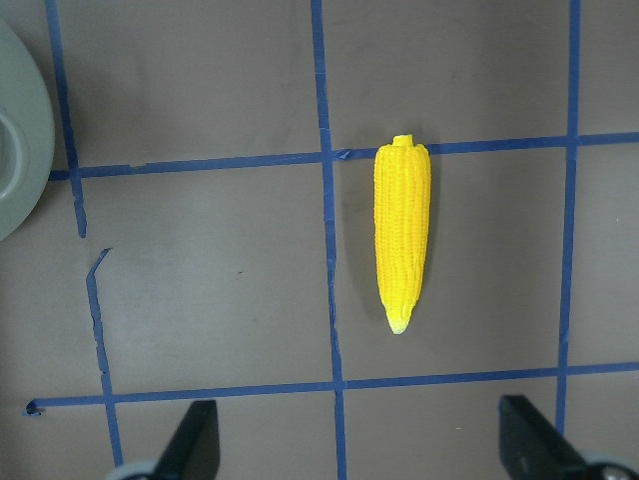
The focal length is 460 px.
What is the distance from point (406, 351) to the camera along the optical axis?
0.488m

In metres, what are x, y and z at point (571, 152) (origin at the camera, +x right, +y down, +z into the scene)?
(0.244, -0.087, 0.450)

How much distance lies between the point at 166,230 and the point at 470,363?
344 millimetres

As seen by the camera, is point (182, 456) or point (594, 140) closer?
point (182, 456)

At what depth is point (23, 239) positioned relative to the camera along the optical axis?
0.462 metres

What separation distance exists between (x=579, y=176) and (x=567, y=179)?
12 millimetres

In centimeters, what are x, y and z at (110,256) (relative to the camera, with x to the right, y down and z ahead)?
(-21.2, 1.5, 46.6)

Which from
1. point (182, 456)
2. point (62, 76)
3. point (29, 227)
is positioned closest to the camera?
point (182, 456)

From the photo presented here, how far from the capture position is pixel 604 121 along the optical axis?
0.445m

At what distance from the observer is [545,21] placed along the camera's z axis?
42.7cm

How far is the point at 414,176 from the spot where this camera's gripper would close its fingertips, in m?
0.281

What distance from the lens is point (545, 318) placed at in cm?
48.3

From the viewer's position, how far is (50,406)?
19.57 inches

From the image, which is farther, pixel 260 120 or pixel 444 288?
pixel 444 288

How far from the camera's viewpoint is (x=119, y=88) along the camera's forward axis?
434 millimetres

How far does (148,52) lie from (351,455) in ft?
1.516

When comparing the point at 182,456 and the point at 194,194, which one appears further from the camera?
the point at 194,194

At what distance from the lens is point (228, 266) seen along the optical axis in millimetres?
469

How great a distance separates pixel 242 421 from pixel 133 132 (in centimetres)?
31.9

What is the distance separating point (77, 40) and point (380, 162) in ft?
0.989

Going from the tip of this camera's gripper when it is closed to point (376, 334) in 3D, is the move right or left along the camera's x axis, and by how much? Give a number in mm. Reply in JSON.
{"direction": "right", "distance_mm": 46}

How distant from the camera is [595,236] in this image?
1.530 ft

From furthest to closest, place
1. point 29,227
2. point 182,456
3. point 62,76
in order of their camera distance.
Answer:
1. point 29,227
2. point 62,76
3. point 182,456

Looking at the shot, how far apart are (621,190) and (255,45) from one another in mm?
383

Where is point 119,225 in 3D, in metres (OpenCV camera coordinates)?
(-0.200, -0.016, 0.460)

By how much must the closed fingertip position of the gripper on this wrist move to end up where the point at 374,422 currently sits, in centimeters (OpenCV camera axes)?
(4.7, 13.9, 34.4)

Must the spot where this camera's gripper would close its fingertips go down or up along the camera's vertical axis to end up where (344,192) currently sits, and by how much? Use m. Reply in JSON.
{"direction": "up", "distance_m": 0.106}
